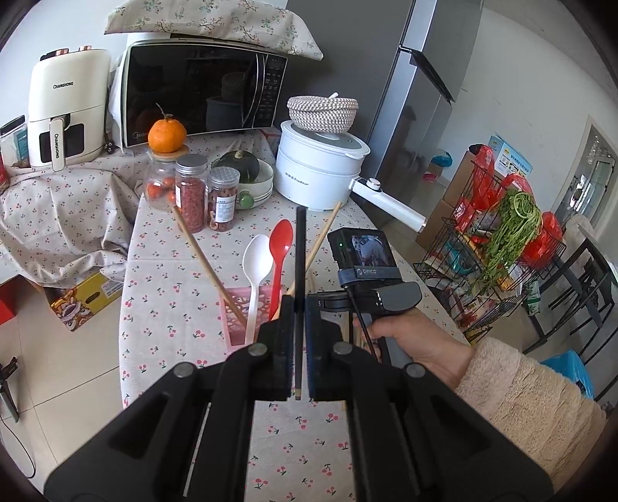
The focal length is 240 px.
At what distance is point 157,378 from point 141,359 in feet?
0.115

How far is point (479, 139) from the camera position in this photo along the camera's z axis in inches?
76.16

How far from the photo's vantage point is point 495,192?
0.419 meters

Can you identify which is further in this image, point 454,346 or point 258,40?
point 258,40

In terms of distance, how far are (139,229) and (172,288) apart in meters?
0.170

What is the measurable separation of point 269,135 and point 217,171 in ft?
1.565

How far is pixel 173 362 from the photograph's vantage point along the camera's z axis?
0.255 m

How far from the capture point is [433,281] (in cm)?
61.7

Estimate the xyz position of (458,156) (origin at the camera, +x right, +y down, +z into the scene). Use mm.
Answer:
(1877, -1021, 2197)

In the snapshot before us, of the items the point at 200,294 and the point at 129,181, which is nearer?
the point at 200,294

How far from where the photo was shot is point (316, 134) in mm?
543

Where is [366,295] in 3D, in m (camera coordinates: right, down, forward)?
(0.070, 0.054, 0.234)

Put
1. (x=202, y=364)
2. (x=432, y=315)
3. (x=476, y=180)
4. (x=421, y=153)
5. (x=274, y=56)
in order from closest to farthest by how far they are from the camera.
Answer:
(x=202, y=364)
(x=432, y=315)
(x=476, y=180)
(x=274, y=56)
(x=421, y=153)

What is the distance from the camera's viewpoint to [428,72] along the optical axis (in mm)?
549

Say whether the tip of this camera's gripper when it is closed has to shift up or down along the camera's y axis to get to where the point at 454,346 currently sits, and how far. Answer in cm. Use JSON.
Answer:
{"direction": "down", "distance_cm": 6.6}

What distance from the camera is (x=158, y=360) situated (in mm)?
249

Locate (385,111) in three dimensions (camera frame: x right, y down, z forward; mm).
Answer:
(259, -393, 596)

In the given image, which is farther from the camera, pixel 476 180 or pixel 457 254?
pixel 457 254

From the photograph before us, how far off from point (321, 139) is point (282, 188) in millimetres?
157

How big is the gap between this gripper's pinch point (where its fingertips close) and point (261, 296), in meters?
0.154

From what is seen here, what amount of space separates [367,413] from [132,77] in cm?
59.1

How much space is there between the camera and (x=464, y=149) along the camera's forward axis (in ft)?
6.925

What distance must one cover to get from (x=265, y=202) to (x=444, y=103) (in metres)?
0.996

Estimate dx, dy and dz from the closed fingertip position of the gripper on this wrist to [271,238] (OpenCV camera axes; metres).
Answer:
(-0.029, -0.040, 0.128)

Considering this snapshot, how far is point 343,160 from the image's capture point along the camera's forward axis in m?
0.504

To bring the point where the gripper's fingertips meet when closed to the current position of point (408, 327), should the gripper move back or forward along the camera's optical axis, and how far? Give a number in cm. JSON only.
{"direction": "forward", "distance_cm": 8.2}

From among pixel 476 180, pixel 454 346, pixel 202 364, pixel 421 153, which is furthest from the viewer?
pixel 421 153
